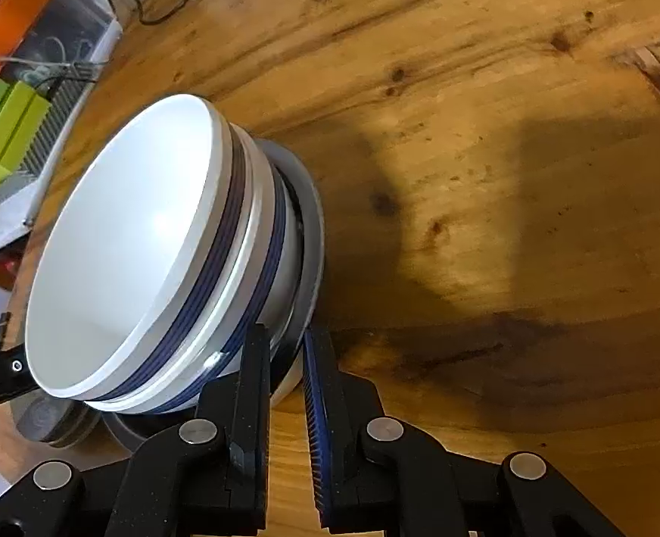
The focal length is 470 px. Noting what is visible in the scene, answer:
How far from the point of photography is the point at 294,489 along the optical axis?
177mm

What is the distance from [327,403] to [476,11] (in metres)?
0.22

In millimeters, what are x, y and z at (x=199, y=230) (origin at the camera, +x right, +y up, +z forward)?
(-31, 9, 108)

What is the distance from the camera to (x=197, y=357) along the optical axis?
0.12 m

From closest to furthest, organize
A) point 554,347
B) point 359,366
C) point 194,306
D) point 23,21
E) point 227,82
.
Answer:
point 194,306 → point 554,347 → point 359,366 → point 227,82 → point 23,21

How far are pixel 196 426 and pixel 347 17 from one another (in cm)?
28.3

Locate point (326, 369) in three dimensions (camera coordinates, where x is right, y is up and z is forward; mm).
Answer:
(0, -22, 101)

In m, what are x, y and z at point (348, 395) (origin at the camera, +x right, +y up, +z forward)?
(0.004, -0.027, 0.095)

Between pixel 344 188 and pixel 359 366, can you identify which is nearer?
pixel 359 366

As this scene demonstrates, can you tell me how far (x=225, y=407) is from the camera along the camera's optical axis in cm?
9.1

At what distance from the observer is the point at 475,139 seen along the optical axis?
190mm

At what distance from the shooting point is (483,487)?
0.236 feet

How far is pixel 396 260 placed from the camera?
192mm

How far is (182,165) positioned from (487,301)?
122 mm

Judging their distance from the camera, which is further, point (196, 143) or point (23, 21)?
point (23, 21)

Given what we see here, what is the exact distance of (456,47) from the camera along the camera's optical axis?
0.21 m

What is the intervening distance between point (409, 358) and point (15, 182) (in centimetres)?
73.3

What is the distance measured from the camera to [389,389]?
0.565 ft

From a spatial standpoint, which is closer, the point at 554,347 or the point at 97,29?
the point at 554,347

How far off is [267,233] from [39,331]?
0.332ft

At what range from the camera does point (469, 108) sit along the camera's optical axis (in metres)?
0.20

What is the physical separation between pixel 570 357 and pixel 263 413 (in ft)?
0.34

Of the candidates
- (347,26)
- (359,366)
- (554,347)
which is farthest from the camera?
(347,26)
